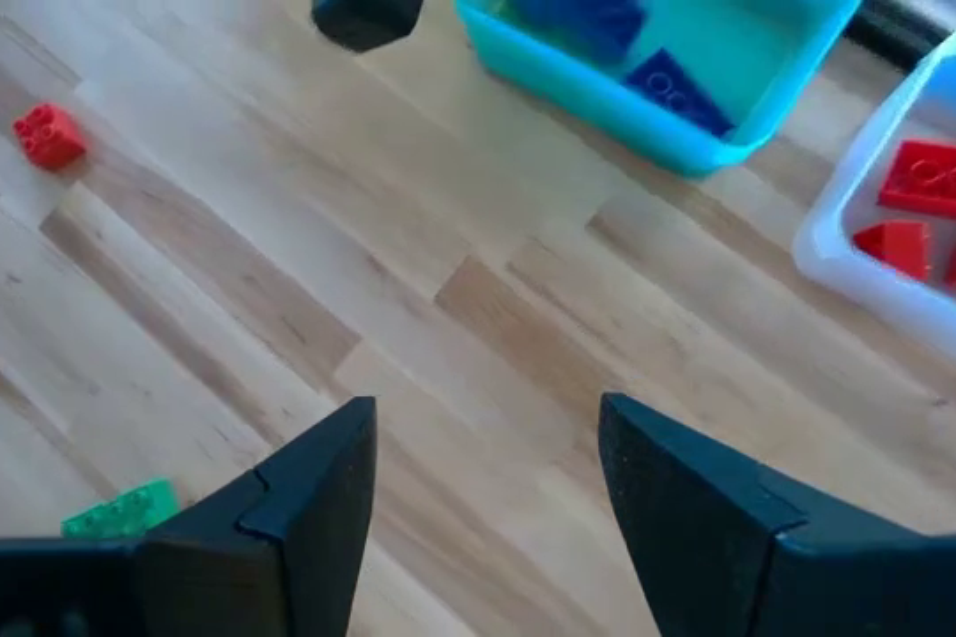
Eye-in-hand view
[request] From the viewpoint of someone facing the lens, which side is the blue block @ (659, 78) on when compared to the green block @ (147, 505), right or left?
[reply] left
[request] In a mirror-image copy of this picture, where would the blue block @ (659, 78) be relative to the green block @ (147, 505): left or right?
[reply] left
